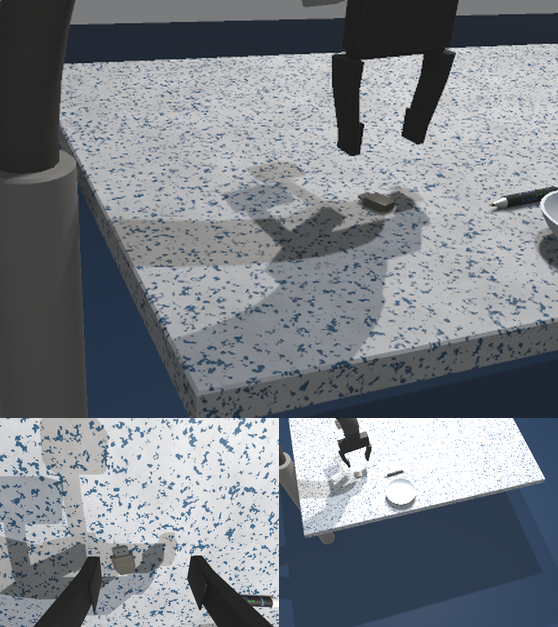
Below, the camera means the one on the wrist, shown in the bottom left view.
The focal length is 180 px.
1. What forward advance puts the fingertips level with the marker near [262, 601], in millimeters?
Approximately 34 millimeters.
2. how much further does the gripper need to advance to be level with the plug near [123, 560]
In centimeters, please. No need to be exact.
Around 4 centimeters forward.
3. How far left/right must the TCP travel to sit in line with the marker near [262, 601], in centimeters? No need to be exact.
About 14 centimeters right, I think.
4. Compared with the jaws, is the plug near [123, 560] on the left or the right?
Left.
